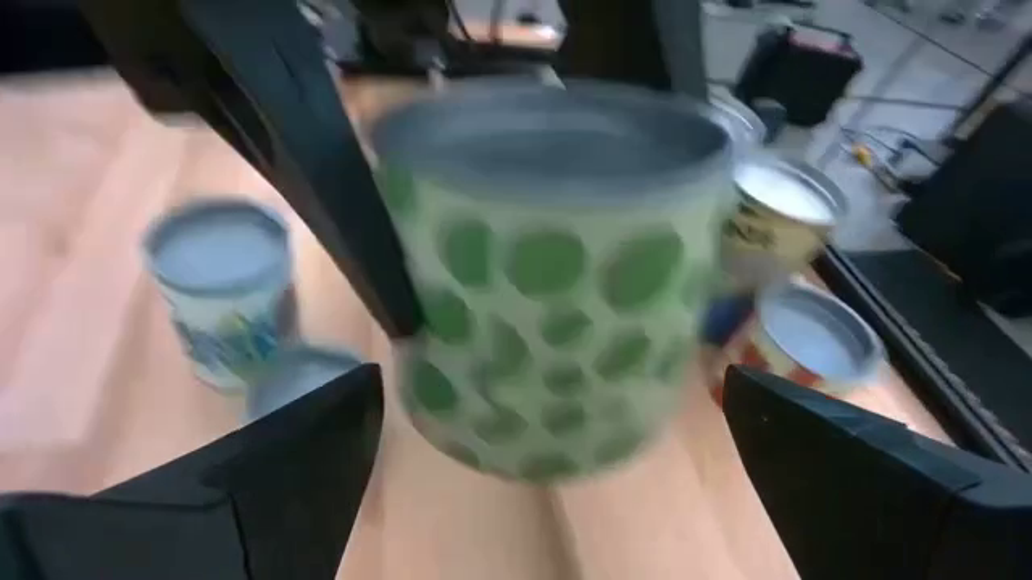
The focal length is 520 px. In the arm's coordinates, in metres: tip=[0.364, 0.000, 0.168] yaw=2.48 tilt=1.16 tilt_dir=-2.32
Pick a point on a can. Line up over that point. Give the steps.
Can: pixel (555, 323)
Where the gripper would land: below the image
Gap right in the image ≈ -0.011 m
Gap up in the image ≈ -0.016 m, ignoring height (the point only appears above the landing spot because of the viewpoint)
Image right, in the arm's axes = (cos(yaw), sin(yaw)) = (cos(2.48), sin(2.48)) = (-0.789, 0.614)
Image up, in the arm's axes = (-sin(yaw), cos(yaw)) = (-0.614, -0.789)
Move = gap right × image right + gap up × image up = -0.011 × (-0.789, 0.614) + (-0.016) × (-0.614, -0.789) = (0.019, 0.006) m
Goal = tip + move = (0.364, 0.000) + (0.019, 0.006) = (0.383, 0.006) m
Distance to move = √(0.019² + 0.006²) = 0.01992 m
Already lined up (within 0.02 m)? 0.01992 < 0.02, so yes
